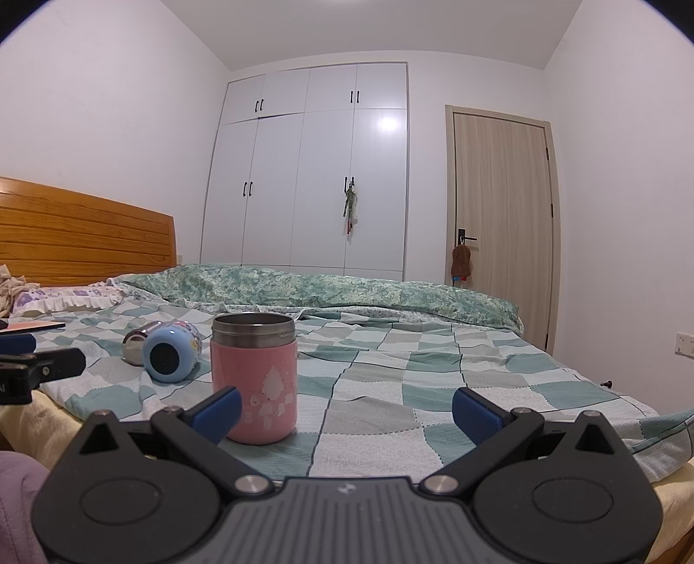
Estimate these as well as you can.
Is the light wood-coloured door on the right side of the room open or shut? The door is shut.
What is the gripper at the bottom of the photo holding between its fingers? The gripper is not holding anything.
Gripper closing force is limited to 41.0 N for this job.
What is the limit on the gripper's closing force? 41.0 N
the bed at 434,369 further from lens than point 95,234
Yes or no? no
From where this photo was taken, how far away is the closed wooden door at 503,204 in feet? Roughly is fine. Number only. 7
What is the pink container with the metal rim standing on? the checked bedspread
Of point 262,463 and point 362,139, which one is farther from the camera? point 362,139
